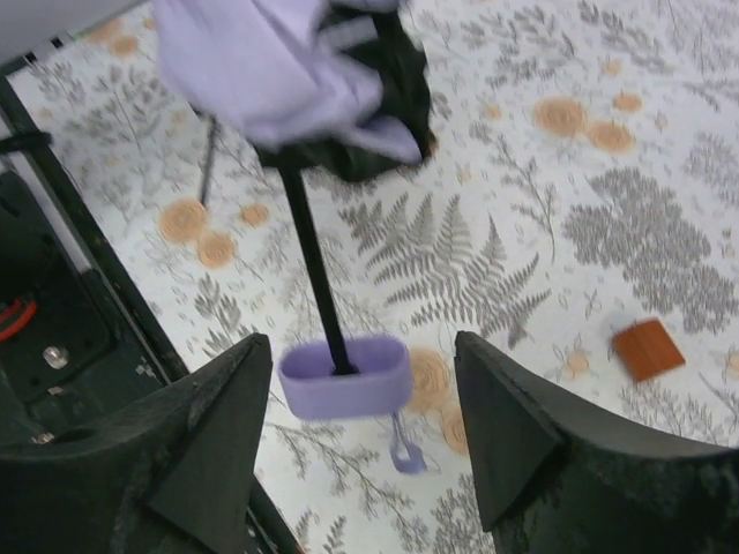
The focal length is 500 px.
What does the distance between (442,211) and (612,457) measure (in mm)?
316

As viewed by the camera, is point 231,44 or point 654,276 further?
point 654,276

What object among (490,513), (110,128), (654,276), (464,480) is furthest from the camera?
(110,128)

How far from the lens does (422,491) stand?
0.285 metres

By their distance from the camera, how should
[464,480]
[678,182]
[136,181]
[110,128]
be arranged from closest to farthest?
[464,480]
[678,182]
[136,181]
[110,128]

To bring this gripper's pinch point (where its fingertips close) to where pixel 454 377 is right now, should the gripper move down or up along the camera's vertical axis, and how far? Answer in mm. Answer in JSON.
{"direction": "down", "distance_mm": 43}

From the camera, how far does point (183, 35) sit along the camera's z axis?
0.426 ft

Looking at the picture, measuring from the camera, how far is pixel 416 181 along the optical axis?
37.7 centimetres

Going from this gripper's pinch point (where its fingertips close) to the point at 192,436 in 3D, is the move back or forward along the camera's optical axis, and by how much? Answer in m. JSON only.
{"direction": "back", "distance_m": 0.066}

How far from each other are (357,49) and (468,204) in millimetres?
254

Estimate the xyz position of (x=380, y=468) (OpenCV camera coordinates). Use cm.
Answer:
(0.6, 11.2, 29.2)

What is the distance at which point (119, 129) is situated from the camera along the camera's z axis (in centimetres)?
42.6

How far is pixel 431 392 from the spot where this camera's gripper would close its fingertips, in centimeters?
17.3

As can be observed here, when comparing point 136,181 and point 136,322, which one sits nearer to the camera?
point 136,322

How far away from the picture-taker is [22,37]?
52.9 centimetres

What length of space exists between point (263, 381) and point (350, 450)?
178 millimetres

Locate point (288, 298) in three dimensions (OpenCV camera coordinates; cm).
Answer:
(-5.6, 1.5, 34.5)

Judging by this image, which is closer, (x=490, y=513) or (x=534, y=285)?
(x=490, y=513)

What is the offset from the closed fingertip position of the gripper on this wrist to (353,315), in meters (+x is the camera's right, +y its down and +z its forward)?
(-0.008, 0.006, 0.186)

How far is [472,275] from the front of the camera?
341 millimetres

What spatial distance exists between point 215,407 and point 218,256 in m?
0.283

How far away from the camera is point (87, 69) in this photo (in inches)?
18.22

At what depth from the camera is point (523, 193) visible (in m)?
0.366

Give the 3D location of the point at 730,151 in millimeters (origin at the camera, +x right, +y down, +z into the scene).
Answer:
(265, -92, 367)

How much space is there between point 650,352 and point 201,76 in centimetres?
27.0

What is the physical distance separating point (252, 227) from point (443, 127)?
0.557ft

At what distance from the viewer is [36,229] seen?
0.376m
